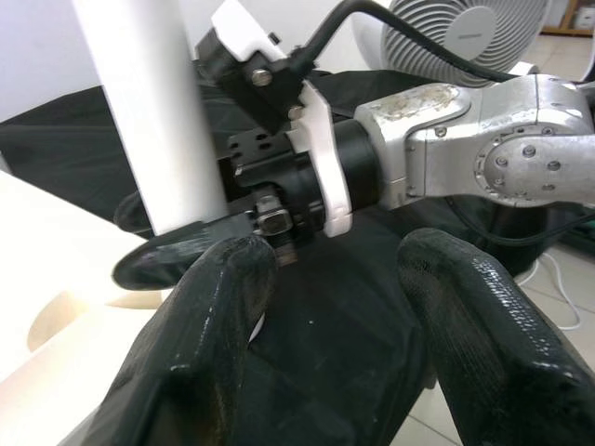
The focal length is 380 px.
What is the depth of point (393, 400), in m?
0.179
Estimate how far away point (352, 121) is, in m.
0.200
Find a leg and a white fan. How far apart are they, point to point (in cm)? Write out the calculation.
Leg: pixel (150, 103), depth: about 15.7 cm
White fan: pixel (474, 32), depth: about 48.6 cm
Difference across the image: about 35.0 cm
Depth difference = 48.6 - 15.7 = 32.9 cm
Distance = sqrt(difference across the image^2 + depth difference^2) = sqrt(35.0^2 + 32.9^2) = 48.0 cm
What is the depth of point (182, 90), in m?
0.162
